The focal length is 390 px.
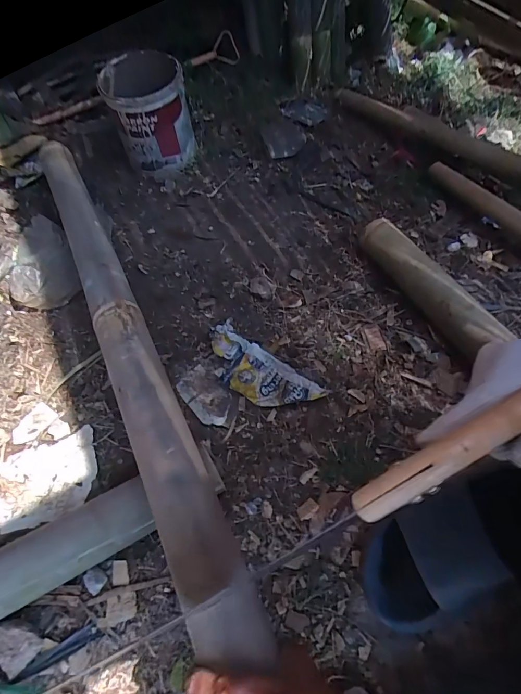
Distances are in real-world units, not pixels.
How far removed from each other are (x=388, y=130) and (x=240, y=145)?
1.234 ft

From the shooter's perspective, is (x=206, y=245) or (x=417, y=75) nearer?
(x=206, y=245)

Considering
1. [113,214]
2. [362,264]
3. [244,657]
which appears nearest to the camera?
[244,657]

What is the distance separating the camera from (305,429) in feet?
1.932

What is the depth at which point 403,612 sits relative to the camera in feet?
1.327

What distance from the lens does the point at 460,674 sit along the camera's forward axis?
41.6cm

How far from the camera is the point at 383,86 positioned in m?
1.149

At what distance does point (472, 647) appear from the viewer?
431 millimetres

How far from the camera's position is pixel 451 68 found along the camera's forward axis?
3.662 feet

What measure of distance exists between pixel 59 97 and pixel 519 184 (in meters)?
1.252

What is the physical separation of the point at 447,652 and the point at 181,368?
0.512 metres

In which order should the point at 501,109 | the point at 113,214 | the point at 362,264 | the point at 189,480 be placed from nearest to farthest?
the point at 189,480 < the point at 362,264 < the point at 113,214 < the point at 501,109

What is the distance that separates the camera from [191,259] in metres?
0.809

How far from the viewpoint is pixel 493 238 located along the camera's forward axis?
807 millimetres

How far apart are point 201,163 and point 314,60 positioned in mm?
457

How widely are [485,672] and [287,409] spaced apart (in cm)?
37.1

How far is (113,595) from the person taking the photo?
473 millimetres

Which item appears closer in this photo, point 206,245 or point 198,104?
point 206,245

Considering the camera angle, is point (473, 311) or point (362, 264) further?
point (362, 264)

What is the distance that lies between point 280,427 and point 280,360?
12.2cm

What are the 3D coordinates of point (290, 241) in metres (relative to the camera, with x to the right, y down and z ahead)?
(0.064, -0.227, 0.833)

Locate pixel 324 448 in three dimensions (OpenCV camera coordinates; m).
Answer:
(0.093, 0.148, 0.569)

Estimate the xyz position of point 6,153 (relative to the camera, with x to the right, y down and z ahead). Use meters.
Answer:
(-0.689, -0.525, 1.057)
